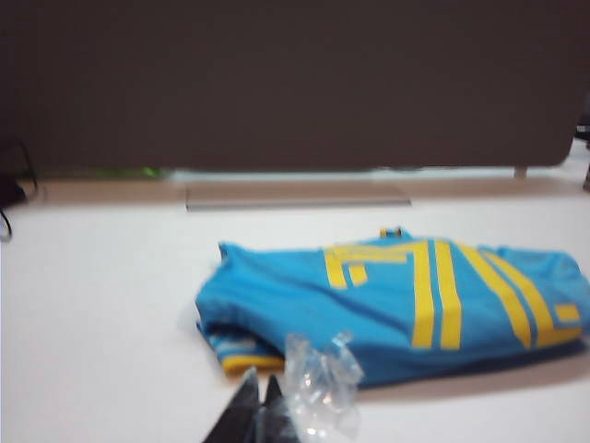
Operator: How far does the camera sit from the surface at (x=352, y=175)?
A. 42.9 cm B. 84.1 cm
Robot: B
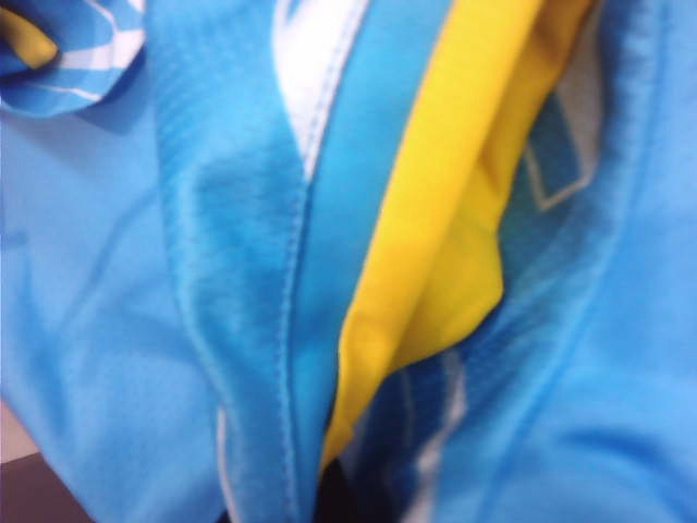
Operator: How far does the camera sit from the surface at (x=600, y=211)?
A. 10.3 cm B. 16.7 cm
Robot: A
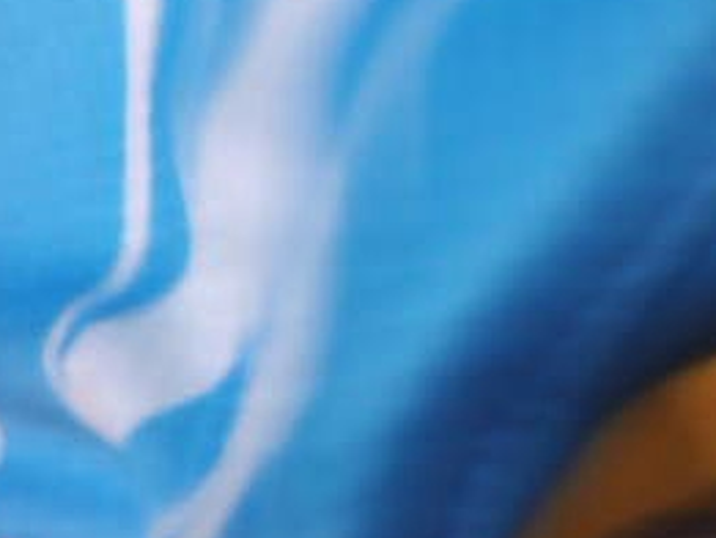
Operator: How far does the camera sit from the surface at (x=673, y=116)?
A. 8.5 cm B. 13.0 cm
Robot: A
